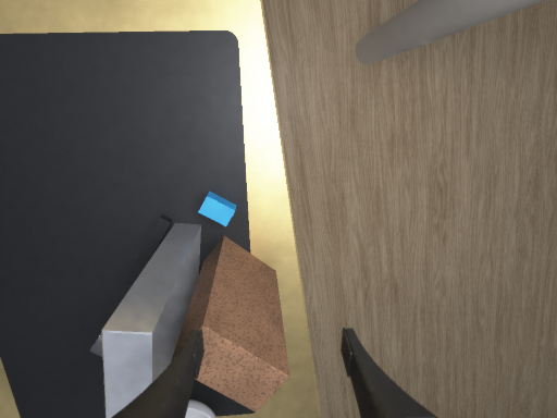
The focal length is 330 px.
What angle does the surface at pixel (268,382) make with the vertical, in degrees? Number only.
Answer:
90
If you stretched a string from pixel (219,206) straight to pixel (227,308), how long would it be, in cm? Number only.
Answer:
12
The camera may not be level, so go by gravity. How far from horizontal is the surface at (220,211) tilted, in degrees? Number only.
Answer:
1
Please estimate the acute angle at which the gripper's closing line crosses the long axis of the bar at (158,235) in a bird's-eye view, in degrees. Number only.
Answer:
59
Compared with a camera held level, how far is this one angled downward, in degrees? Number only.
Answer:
73
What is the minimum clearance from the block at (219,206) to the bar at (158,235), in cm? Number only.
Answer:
3
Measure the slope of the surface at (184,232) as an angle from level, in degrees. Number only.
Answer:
90
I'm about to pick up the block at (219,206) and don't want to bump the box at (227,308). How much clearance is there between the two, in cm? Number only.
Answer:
2
